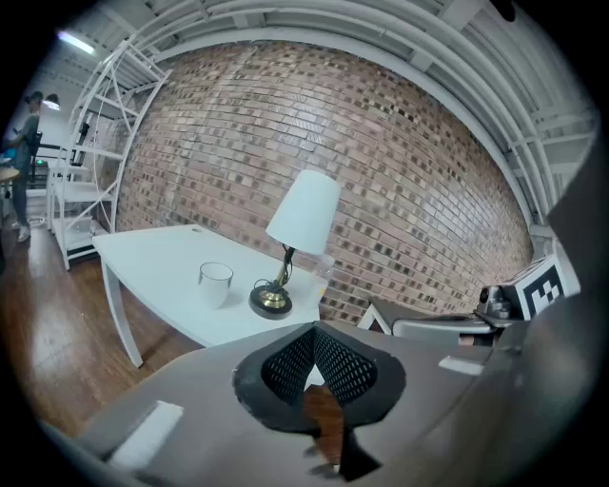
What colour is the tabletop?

White

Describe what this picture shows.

A wide fisheye view from a gripper shows a table with a lamp and a cup-like container on it, in front of a brick wall, with a person in the background at the left.

Does the camera see the spot at pixel (216, 282) from a shorter distance than the point at (421, 307)? Return JSON.

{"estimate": true}

Which has the lower depth value, the lamp at pixel (302, 213) or the point at (266, 297)? Return JSON.

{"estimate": "lamp at pixel (302, 213)"}

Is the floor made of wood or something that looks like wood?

Yes, it looks like wood.

